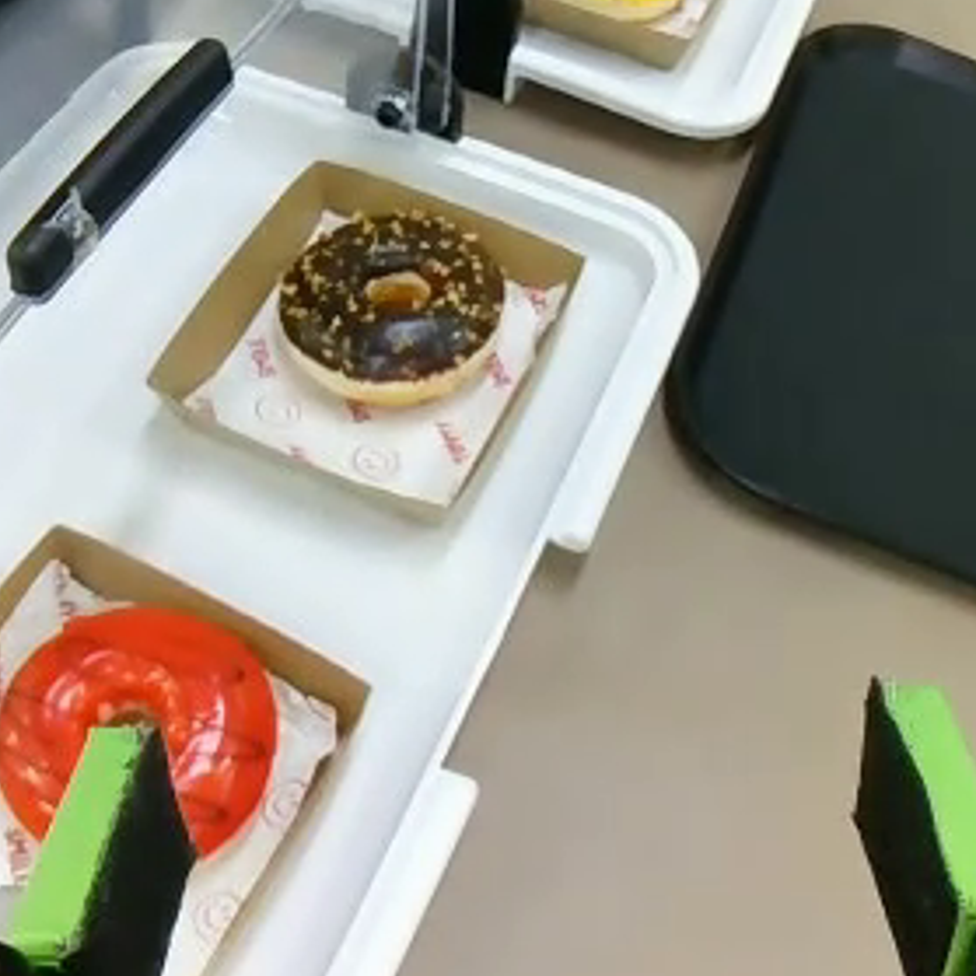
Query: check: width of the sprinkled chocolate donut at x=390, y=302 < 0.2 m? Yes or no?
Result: Yes.
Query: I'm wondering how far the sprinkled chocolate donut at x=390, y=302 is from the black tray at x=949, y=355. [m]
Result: 0.262 m.
